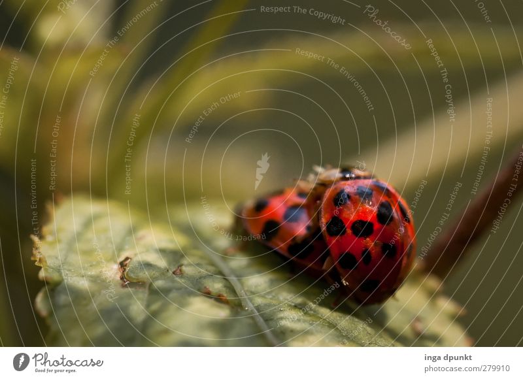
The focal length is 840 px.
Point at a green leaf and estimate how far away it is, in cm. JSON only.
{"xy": [207, 287], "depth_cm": 4.2}
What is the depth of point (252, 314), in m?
0.041
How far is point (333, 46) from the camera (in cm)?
4.8
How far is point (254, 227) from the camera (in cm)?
4.7
